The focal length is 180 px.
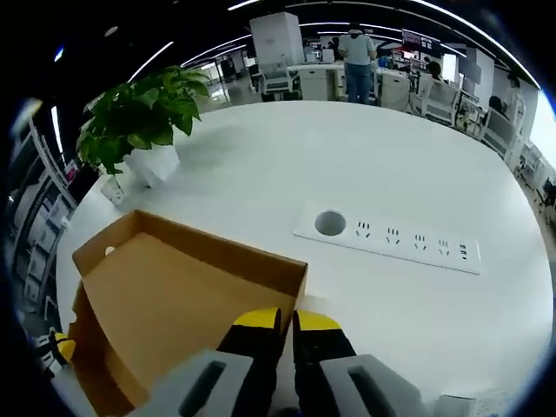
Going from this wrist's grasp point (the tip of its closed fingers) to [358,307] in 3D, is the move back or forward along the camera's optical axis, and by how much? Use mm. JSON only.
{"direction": "forward", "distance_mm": 44}

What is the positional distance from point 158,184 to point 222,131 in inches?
10.70

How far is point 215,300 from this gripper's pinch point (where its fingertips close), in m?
0.093

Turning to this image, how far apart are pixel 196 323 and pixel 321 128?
19.00 inches

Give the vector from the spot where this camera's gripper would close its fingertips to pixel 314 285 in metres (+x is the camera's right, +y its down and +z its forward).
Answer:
(0.019, 0.013, 0.067)

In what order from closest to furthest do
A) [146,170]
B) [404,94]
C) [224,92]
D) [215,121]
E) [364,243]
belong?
[364,243]
[146,170]
[215,121]
[404,94]
[224,92]

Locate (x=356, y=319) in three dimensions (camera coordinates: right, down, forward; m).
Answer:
(0.072, 0.100, 0.163)

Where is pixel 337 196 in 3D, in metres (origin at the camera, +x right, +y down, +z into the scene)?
(0.076, -0.041, 0.270)

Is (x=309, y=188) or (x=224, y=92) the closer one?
(x=309, y=188)

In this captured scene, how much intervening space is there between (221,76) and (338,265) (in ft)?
20.203

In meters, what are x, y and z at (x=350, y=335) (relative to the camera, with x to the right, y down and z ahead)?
(0.064, 0.114, 0.154)

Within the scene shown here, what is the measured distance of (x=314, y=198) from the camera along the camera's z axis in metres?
0.274

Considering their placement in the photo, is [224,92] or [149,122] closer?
[149,122]

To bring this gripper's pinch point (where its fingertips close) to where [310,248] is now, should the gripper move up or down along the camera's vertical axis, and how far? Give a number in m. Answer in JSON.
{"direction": "up", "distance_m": 0.024}

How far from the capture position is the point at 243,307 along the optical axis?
0.518 feet

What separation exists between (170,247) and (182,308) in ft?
0.340

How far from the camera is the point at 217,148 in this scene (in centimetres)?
44.6

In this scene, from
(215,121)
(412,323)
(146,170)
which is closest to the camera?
(412,323)

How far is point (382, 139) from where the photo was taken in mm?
367

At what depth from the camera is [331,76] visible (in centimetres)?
206.5

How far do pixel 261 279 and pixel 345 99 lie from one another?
3292 millimetres

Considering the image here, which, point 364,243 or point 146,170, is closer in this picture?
point 364,243

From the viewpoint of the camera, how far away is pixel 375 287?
180 mm

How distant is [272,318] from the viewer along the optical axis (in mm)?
93

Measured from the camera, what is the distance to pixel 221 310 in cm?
15.4

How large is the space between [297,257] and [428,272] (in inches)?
6.76

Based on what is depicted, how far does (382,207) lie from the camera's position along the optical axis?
0.246 meters
